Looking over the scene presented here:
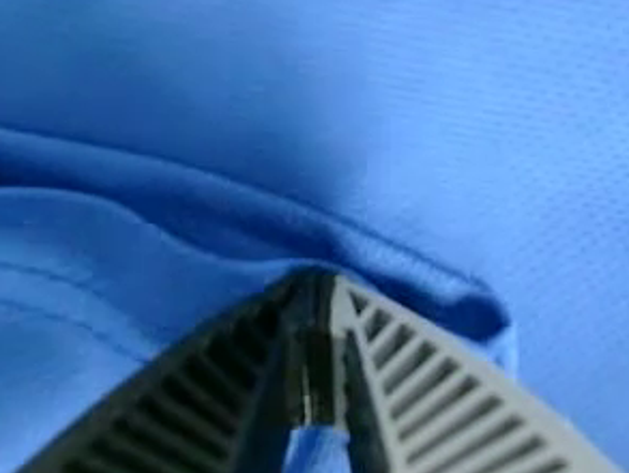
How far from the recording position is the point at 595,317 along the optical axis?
0.131 metres

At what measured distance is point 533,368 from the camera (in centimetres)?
13.4

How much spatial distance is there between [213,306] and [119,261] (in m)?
0.014

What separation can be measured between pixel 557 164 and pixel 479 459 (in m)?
0.046

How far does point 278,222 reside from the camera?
126 mm

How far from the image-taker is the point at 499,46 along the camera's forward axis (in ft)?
0.379

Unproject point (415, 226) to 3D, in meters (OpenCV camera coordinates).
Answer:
(0.013, -0.001, 0.126)

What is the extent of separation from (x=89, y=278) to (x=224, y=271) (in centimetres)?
1.8

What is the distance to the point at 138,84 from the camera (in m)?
0.120

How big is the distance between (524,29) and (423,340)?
0.039 m

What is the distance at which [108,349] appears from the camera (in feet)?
0.431

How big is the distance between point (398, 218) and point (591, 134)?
2.7 centimetres

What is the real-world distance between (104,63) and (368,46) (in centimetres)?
3.2

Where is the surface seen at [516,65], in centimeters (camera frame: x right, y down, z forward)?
(2.5, -2.1, 11.6)

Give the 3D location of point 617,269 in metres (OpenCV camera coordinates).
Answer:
(0.040, 0.004, 0.129)

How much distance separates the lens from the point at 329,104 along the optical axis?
0.119m

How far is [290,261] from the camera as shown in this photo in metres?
0.128

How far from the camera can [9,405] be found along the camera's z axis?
0.439 feet
